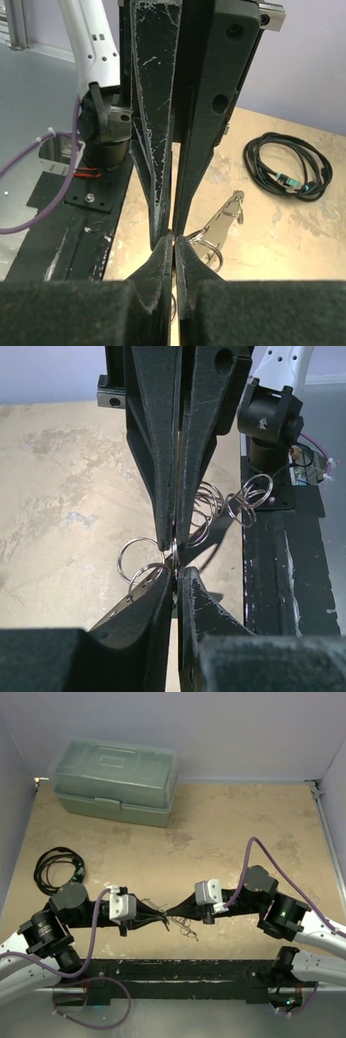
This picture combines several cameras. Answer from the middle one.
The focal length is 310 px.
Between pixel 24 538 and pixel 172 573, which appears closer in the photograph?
pixel 172 573

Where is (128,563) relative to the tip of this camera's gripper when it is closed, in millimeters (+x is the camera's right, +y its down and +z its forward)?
(-67, 39, 311)

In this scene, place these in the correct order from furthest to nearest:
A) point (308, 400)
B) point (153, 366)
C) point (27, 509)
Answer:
point (308, 400)
point (27, 509)
point (153, 366)

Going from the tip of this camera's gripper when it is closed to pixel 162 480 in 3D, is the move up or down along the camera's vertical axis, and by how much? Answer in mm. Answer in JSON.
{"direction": "up", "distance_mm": 41}

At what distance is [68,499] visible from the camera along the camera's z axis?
55.7cm

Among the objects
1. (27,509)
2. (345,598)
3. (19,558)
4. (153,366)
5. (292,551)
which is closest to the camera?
(153,366)

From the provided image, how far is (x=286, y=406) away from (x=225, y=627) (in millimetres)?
382

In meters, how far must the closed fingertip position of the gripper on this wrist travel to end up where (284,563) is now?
0.310

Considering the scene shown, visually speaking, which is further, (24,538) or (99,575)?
(24,538)

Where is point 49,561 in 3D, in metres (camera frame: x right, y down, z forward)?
(-0.185, 0.065, 0.482)

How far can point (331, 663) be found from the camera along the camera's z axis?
0.100ft

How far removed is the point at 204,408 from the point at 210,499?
0.389 metres

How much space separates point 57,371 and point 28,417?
129mm

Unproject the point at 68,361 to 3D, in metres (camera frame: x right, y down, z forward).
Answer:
(-0.238, -0.362, 0.730)

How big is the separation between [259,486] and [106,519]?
10.10 inches

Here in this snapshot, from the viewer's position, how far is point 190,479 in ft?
0.418

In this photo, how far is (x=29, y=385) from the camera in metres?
0.796

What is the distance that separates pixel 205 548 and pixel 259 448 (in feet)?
0.564

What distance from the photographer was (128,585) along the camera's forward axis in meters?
0.438

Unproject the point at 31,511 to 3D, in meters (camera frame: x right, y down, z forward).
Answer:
(-0.243, -0.013, 0.553)

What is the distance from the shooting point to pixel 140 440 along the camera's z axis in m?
0.166

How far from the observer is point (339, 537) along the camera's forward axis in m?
0.426

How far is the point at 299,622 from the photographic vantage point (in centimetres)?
36.4

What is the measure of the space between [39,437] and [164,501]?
0.643m

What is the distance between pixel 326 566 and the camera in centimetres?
40.2

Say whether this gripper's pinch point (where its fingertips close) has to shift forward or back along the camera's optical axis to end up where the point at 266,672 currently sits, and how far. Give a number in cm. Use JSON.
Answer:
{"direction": "back", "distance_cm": 11.8}
